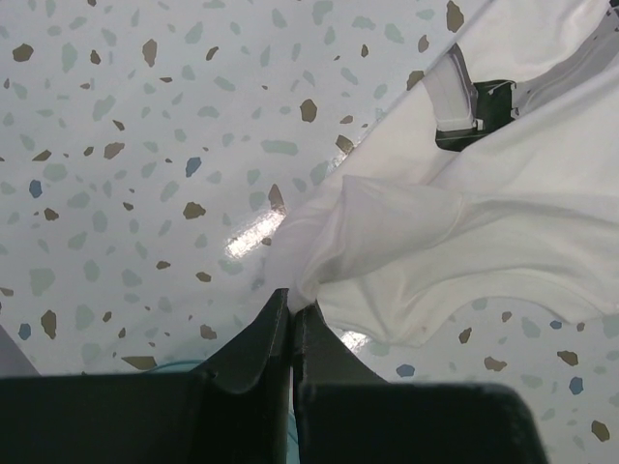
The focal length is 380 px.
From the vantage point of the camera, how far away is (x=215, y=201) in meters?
0.327

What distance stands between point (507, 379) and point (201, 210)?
11.97 inches

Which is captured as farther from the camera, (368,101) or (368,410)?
(368,101)

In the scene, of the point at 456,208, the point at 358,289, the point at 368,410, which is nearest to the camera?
the point at 368,410

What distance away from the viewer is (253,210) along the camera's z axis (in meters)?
0.326

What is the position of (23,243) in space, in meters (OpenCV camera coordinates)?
(-0.266, 0.007, 0.339)

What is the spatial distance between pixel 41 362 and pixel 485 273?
1.342 feet

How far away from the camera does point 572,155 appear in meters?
0.305

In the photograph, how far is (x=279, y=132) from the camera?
32.0 cm

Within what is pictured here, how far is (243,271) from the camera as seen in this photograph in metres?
0.330

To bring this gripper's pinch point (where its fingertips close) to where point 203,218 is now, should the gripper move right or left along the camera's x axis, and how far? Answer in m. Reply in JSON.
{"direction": "left", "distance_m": 0.090}

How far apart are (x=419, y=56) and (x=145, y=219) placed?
0.272 metres

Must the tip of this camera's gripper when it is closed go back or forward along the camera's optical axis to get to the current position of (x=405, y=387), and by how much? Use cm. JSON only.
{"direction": "back", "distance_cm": 11.4}

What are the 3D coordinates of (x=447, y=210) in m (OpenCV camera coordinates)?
(0.105, -0.020, 0.301)

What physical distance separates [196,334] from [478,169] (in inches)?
10.99

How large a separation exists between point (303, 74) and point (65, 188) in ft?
0.765

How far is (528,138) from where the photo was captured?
0.302 metres

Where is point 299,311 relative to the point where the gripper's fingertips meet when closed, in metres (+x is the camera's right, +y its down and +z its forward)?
(0.003, -0.001, -0.032)

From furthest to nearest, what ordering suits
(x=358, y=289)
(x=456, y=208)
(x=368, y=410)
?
(x=358, y=289)
(x=456, y=208)
(x=368, y=410)

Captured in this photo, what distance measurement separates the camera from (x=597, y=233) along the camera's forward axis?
30.7cm

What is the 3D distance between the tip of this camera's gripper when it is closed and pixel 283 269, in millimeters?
181

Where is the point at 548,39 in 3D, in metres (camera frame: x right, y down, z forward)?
(0.186, -0.157, 0.298)

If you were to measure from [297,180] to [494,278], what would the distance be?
0.188m

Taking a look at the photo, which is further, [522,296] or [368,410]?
[522,296]

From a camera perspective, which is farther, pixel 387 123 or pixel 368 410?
pixel 387 123

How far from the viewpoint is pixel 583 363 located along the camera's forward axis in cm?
32.0

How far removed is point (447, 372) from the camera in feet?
1.074
